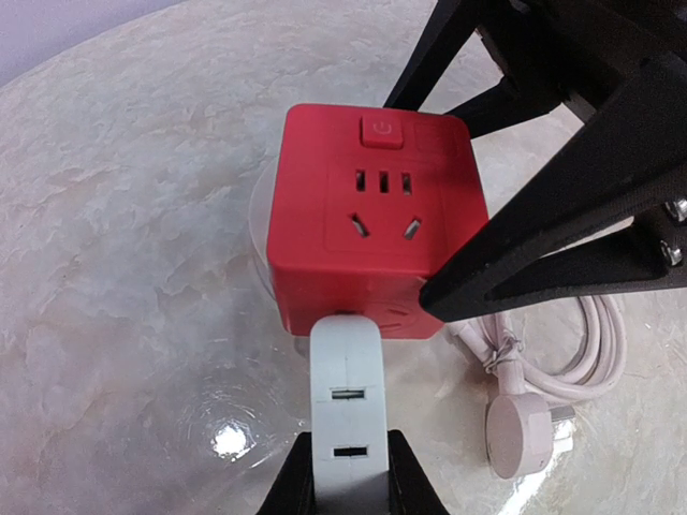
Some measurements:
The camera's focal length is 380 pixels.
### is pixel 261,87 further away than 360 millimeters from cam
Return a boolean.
false

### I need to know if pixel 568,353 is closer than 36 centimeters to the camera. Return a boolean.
true

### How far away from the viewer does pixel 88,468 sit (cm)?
approximately 12.0 centimeters

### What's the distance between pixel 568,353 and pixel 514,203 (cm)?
approximately 15.4 centimeters

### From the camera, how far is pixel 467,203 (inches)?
approximately 3.9 inches

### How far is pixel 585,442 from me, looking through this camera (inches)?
approximately 6.0 inches

